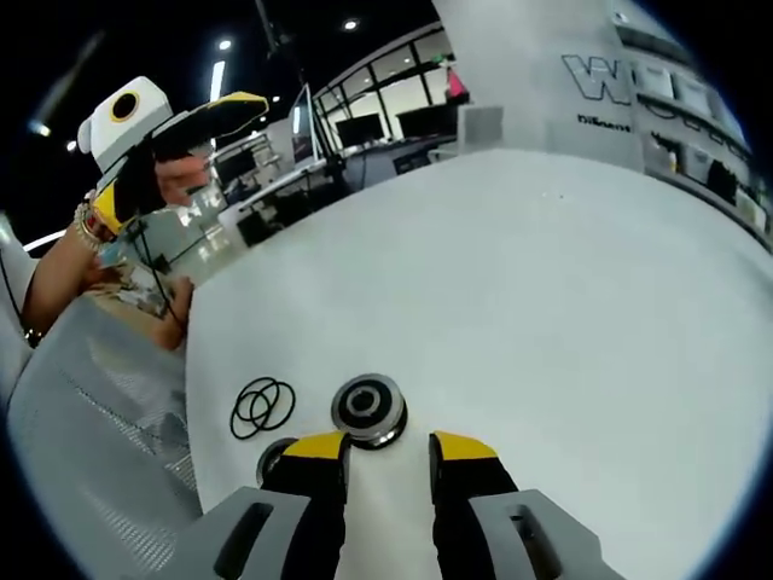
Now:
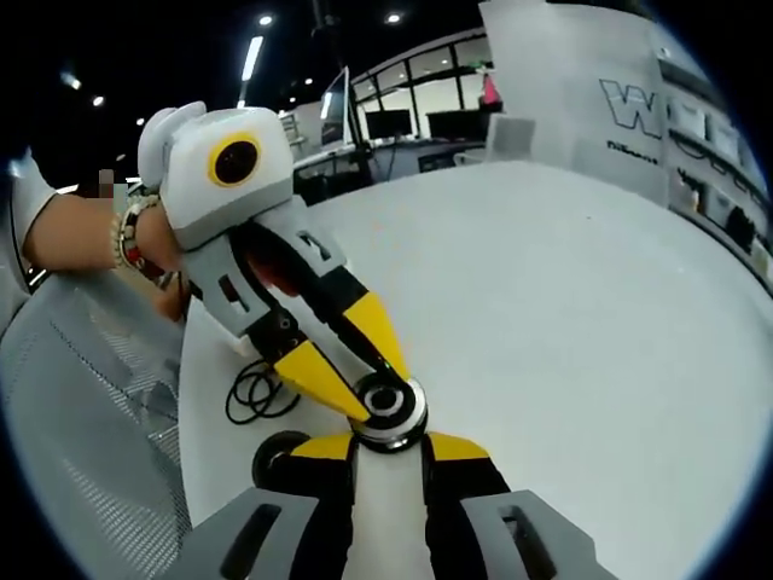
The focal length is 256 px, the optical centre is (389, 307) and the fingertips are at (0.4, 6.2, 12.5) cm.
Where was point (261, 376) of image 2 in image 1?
[259, 393]
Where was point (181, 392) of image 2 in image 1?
[189, 417]
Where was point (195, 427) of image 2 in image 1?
[204, 447]
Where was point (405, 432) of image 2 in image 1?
[387, 428]
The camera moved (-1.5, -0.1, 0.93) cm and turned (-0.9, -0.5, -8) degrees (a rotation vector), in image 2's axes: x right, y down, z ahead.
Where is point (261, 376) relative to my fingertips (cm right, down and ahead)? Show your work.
Same point in image 1: (259, 393)
Lens distortion: too large to triangulate
Estimated depth ≈ 16.7 cm
Right of the camera ≈ -9.5 cm
Down from the camera ≈ 5.1 cm
From the fingertips = (right, down, depth) − fingertips = (-9.5, 5.1, 16.7) − (0.4, 6.2, 12.5) = (-9.9, -1.1, 4.2) cm
Between the fingers? no
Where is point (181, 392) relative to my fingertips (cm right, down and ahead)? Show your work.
Same point in image 1: (189, 417)
Lens distortion: too large to triangulate
Estimated depth ≈ 16.2 cm
Right of the camera ≈ -18.5 cm
Down from the camera ≈ 7.5 cm
From the fingertips = (right, down, depth) − fingertips = (-18.5, 7.5, 16.2) − (0.4, 6.2, 12.5) = (-18.9, 1.3, 3.7) cm
Between the fingers? no
